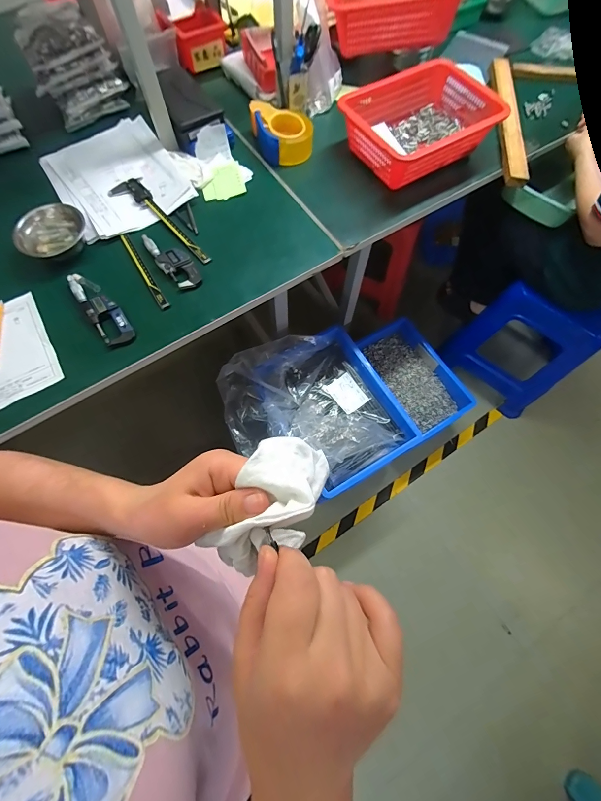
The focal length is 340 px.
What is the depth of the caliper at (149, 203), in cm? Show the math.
Endpoints: (112, 188), (211, 261)
Real size ≈ 25.7 cm
Apparent size = √((211 - 112)² + (261 - 188)²) = 123 px
Distance from the camera = focal length × real size / apparent size = 340 × 25.7 / 123 = 71.0 cm
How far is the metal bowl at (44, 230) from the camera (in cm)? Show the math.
Endpoints: (12, 231), (85, 230)
Real size ≈ 14.3 cm
Apparent size = √((85 - 12)² + (231 - 230)²) = 73 px
Distance from the camera = focal length × real size / apparent size = 340 × 14.3 / 73 = 66.6 cm
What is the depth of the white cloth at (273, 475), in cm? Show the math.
Endpoints: (311, 446), (234, 568)
Real size ≈ 9.0 cm
Apparent size = √((311 - 234)² + (568 - 446)²) = 144 px
Distance from the camera = focal length × real size / apparent size = 340 × 9.0 / 144 = 21.2 cm
